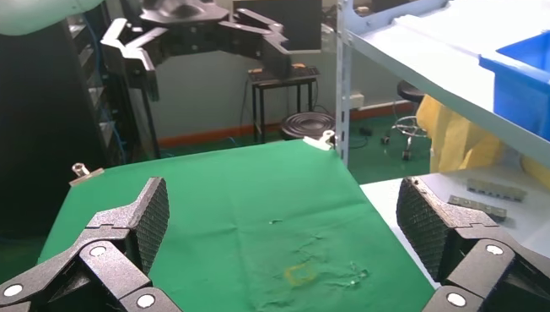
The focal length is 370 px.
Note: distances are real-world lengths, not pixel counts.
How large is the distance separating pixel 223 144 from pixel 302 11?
101.1 cm

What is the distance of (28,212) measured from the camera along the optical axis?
1804mm

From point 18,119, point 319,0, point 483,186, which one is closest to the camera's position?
point 483,186

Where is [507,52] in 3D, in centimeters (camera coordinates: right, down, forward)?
(22.2, -9.8, 35.9)

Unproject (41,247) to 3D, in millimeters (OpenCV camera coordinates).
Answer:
(-1190, 464, 1811)

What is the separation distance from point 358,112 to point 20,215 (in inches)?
86.65

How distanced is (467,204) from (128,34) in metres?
0.772

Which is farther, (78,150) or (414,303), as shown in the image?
(78,150)

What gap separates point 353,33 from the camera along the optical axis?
0.641 meters

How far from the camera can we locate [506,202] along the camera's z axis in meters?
0.825

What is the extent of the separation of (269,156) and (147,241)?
2.354 ft

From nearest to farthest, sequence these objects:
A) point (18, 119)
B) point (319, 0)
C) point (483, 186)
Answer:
1. point (483, 186)
2. point (18, 119)
3. point (319, 0)

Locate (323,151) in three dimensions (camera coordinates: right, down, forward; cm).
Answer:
(10.9, -0.9, 84.3)

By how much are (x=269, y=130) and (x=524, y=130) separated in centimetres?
226.9

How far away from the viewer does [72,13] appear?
1.745 ft

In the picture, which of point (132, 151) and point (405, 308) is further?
point (132, 151)

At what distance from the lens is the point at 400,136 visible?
253.6 cm

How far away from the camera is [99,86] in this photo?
6.840ft

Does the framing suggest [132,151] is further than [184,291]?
Yes

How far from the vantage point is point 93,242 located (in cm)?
10.4

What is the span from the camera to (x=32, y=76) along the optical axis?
5.093ft

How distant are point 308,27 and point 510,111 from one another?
1934mm

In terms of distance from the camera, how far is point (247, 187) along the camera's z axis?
74.0 cm
